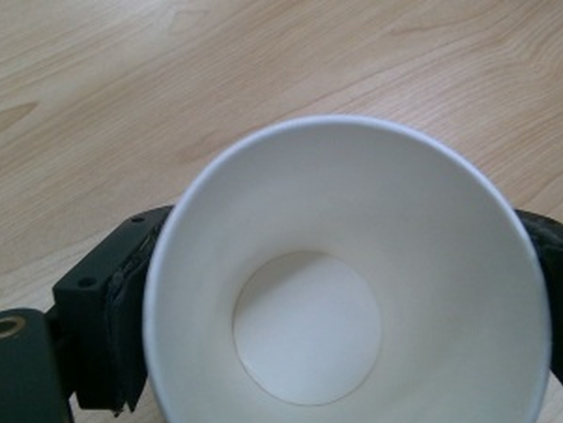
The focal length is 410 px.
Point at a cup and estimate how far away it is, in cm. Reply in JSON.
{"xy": [346, 319], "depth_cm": 12.9}
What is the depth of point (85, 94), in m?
0.16
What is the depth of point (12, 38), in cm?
16.7
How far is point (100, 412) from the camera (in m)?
0.13
